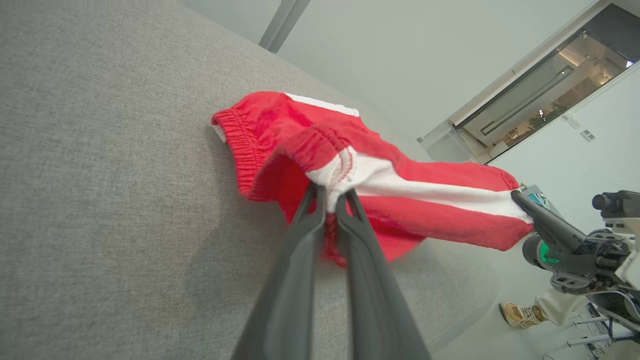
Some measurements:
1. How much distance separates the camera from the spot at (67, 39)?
16.5 centimetres
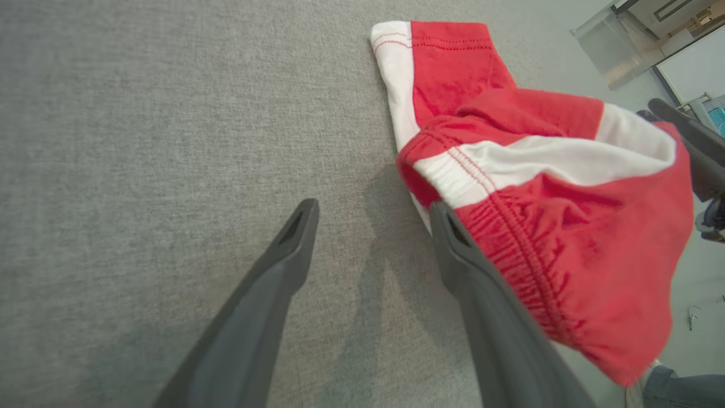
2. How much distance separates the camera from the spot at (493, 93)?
14.0 centimetres
